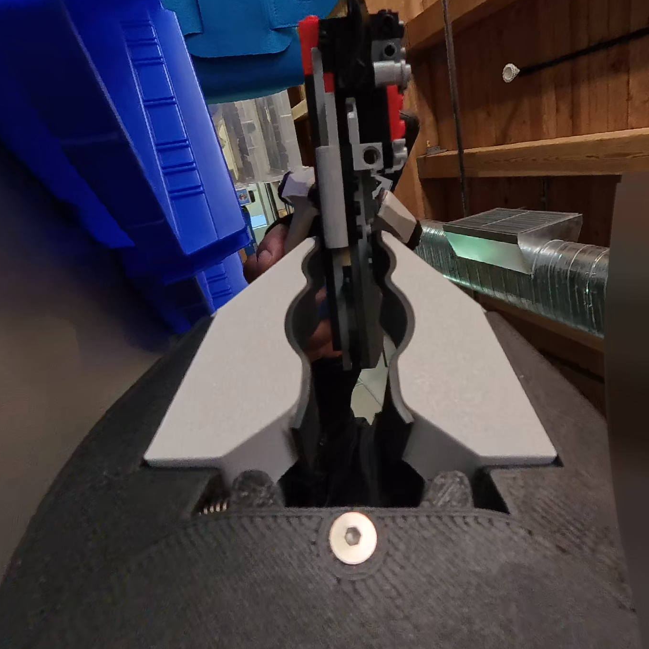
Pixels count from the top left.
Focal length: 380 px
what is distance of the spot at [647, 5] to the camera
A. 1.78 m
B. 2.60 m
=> A
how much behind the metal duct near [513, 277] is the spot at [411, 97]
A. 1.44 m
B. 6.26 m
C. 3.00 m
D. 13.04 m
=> A
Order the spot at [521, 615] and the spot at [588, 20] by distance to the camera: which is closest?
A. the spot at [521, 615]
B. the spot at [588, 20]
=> A
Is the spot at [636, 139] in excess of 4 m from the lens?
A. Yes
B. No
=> B
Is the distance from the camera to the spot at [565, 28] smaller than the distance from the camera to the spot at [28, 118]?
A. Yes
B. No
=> B
